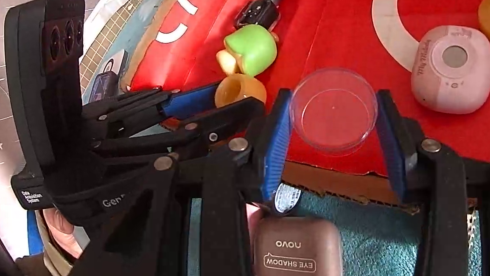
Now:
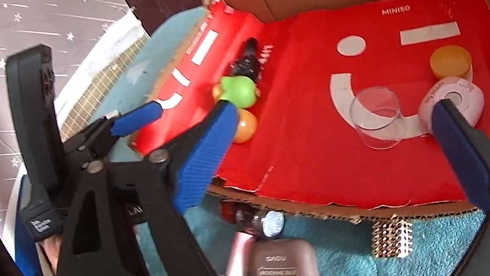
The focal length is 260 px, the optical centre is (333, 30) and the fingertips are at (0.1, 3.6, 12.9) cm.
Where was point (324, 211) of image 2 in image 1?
[363, 191]
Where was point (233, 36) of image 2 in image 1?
out of view
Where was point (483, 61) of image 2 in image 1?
out of view
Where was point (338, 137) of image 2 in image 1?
[381, 72]
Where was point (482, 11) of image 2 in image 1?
out of view
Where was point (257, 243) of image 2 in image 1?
[265, 221]
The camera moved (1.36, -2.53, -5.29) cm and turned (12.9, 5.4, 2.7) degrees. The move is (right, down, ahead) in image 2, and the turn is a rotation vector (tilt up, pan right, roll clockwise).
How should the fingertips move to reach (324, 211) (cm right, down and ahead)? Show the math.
Same point in image 1: (363, 191)
Lens distortion: too large to triangulate
Depth by eye ≈ 12.7 cm
Right of the camera ≈ -0.5 cm
Down from the camera ≈ 10.7 cm
Offset = (right, down, depth) - fingertips = (-0.5, 10.7, 12.7) - (0.1, 3.6, 12.9) = (-0.6, 7.1, -0.2) cm
If I closed now, would that point be between the fingertips? no
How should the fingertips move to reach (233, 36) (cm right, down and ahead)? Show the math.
Same point in image 1: out of view, so can't triangulate
Depth by eye ≈ 34.6 cm
Right of the camera ≈ -14.1 cm
Down from the camera ≈ 0.8 cm
Offset = (right, down, depth) - fingertips = (-14.1, 0.8, 34.6) - (0.1, 3.6, 12.9) = (-14.2, -2.8, 21.7) cm
If I closed now, would that point be between the fingertips? no
